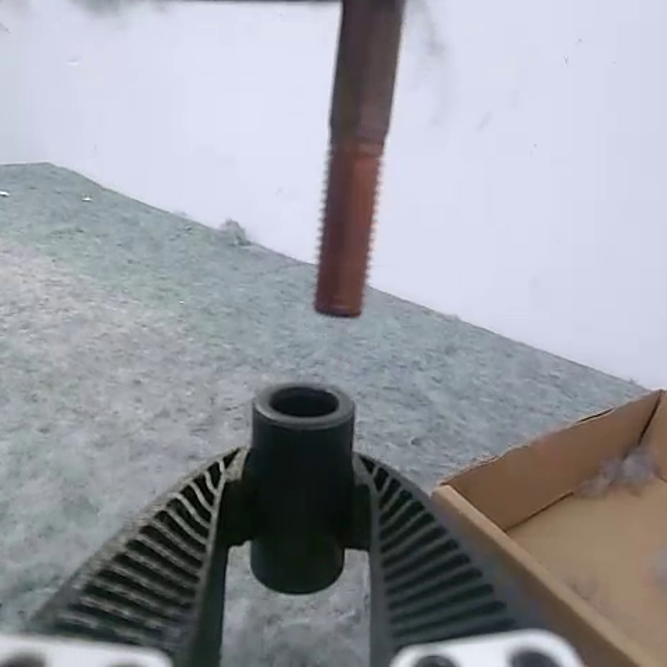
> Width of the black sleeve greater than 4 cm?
Nope.
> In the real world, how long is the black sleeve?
Approx. 4.0 cm.
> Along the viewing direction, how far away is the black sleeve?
Approx. 11.2 cm.
